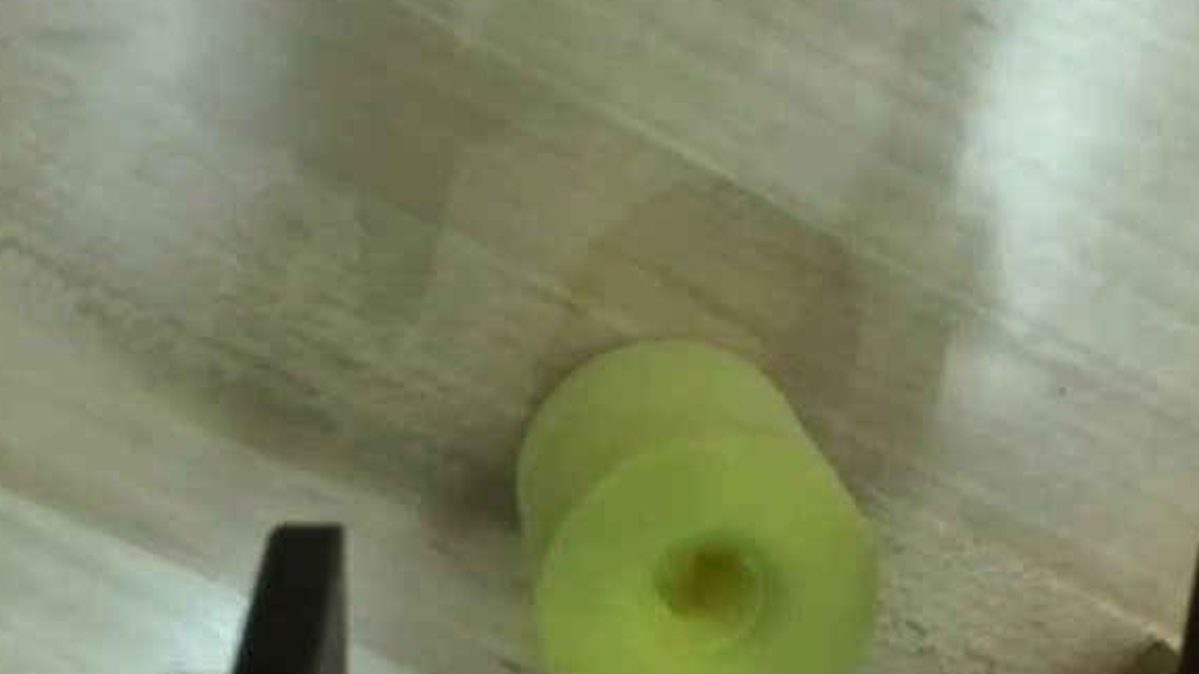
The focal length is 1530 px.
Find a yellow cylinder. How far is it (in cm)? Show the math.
Location: (697, 532)
Endpoints: (531, 568), (862, 518)
Apparent span = sqrt((862 - 531)^2 + (568 - 518)^2) = 335 px
Real span ≈ 3.5 cm
Depth = focal length * real span / apparent span = 1530 * 3.5 / 335 = 16.0 cm
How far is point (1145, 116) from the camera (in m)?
0.188
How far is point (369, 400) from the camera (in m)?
0.197
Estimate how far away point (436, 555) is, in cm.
20.5
